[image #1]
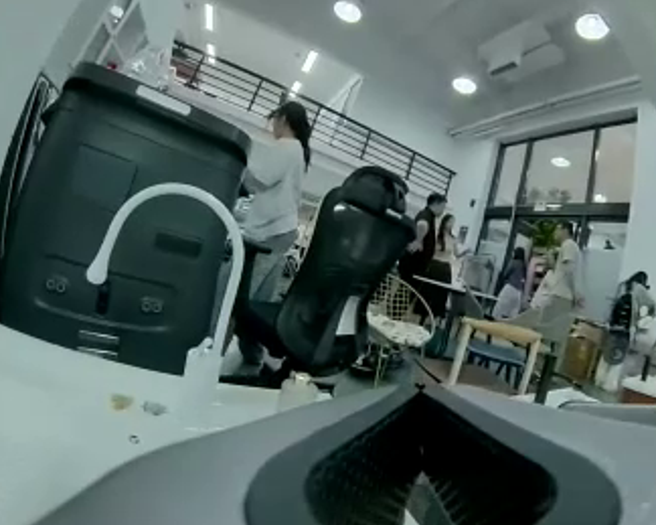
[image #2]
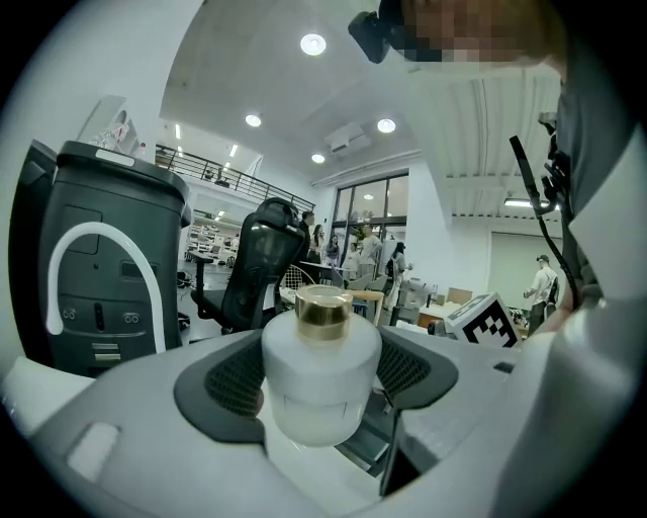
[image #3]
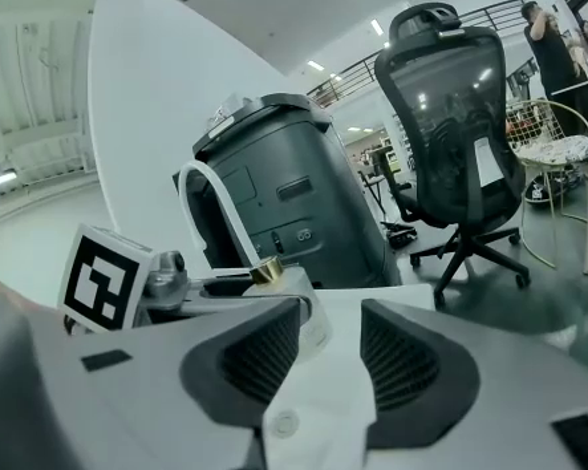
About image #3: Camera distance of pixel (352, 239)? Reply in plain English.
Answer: The estimated depth of pixel (352, 239) from the camera is 0.69 m.
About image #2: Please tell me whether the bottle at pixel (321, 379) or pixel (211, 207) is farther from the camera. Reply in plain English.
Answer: Of the two, the bottle at pixel (321, 379) and pixel (211, 207), the farther is pixel (211, 207).
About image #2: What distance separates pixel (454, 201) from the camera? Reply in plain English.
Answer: The z-distance from the camera to pixel (454, 201) is 2.71 m.
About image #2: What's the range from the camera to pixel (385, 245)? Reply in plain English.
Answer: The camera is separated from pixel (385, 245) by 4.89 m.
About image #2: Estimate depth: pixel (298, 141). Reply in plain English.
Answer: The distance from the camera to pixel (298, 141) is 4.69 m.
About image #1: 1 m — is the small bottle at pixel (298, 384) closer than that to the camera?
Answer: Yes
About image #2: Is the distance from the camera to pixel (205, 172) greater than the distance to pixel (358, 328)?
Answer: Yes
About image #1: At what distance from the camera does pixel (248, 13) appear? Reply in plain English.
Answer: Seen from the camera, pixel (248, 13) lies at a depth of 4.66 m.
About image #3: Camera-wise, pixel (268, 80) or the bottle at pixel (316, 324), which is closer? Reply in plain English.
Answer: Of pixel (268, 80) and the bottle at pixel (316, 324), the one in front from the camera's view is the bottle at pixel (316, 324).
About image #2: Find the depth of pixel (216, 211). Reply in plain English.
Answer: Looking through the camera, pixel (216, 211) is about 4.39 m away.
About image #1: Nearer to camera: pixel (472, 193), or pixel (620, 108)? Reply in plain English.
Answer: Between pixel (472, 193) and pixel (620, 108), the one that comes first in depth is pixel (620, 108).
